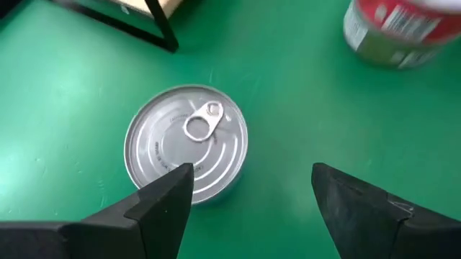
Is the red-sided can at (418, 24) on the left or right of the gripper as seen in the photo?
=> right
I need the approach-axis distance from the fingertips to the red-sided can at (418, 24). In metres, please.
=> 0.072 m
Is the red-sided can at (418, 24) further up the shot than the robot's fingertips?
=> yes
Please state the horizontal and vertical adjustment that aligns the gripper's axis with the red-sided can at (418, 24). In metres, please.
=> 0.113 m right, 0.070 m up
